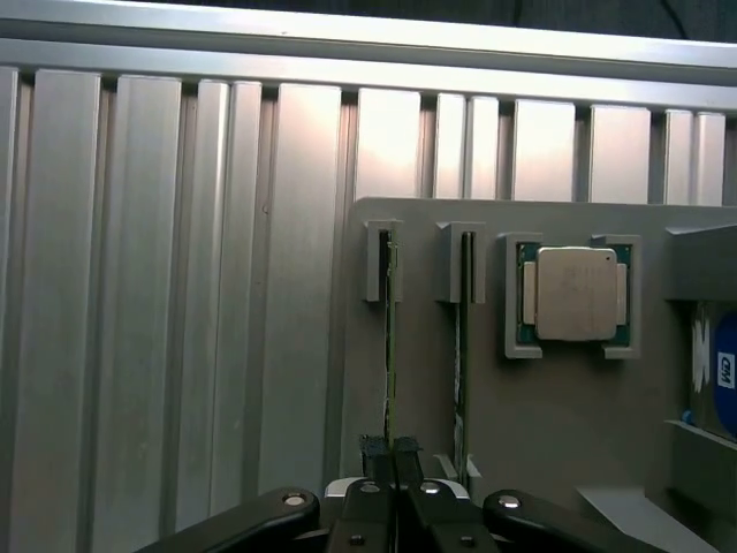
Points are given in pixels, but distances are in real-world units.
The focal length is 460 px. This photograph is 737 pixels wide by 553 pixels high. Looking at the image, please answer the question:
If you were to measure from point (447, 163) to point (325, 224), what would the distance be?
0.07m

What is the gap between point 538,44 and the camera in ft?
0.76

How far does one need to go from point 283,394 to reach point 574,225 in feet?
0.54

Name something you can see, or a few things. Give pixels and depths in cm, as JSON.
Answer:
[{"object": "processor chip", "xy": [571, 294], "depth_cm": 20.7}]

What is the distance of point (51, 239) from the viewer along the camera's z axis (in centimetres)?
22.0

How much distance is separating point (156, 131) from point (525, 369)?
21.6 cm

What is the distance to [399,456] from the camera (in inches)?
4.75

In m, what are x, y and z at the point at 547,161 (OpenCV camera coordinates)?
(0.091, -0.061, 0.229)

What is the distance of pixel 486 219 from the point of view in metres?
0.22

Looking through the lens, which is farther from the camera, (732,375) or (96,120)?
(96,120)

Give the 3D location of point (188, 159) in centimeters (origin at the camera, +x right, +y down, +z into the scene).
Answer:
(-8.9, -6.1, 22.4)

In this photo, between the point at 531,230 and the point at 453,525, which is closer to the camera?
the point at 453,525

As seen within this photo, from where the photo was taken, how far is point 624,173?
0.757 feet

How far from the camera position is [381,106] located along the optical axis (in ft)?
0.74

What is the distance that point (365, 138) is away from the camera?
22.6cm

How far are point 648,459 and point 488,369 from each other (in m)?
0.09

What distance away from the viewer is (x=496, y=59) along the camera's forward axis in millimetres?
230

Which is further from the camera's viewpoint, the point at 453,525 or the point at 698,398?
the point at 698,398
